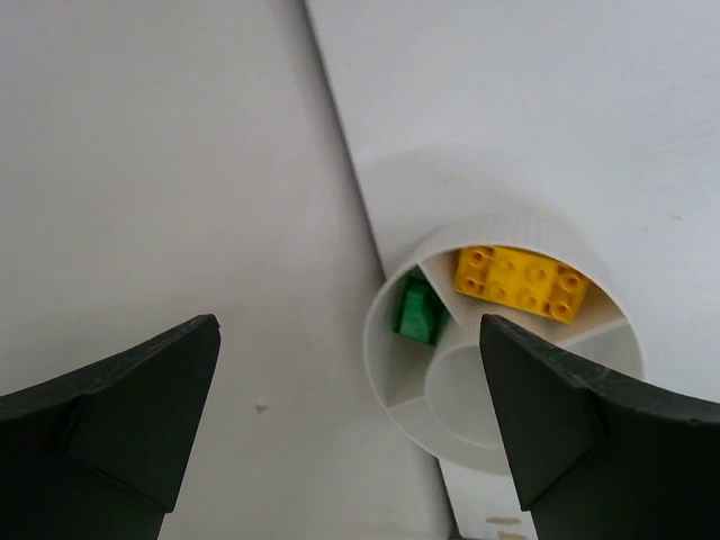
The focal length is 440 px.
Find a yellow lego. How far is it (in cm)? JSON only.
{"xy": [523, 280], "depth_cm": 22.1}
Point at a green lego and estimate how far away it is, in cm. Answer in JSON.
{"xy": [421, 317], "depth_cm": 26.8}
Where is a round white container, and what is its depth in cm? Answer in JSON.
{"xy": [431, 388], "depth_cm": 23.1}
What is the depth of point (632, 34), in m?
0.237
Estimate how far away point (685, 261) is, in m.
0.268
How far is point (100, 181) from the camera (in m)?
0.155
